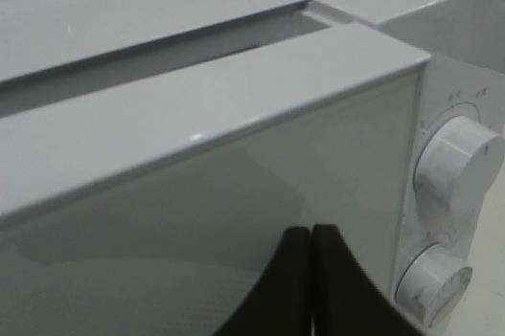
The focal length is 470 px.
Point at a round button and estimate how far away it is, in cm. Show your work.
Location: (435, 281)
Opposite edges: (410, 313), (455, 257)
Size in pixels = √((455 - 410)² + (313 - 257)²) = 72 px
True size ≈ 3.9 cm
Distance = focal length × true size / size in pixels = 470 × 3.9 / 72 = 25.5 cm
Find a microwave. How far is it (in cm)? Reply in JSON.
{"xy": [327, 88], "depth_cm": 11.7}
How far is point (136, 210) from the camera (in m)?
0.09
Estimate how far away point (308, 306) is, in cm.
9.5
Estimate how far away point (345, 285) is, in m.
0.09
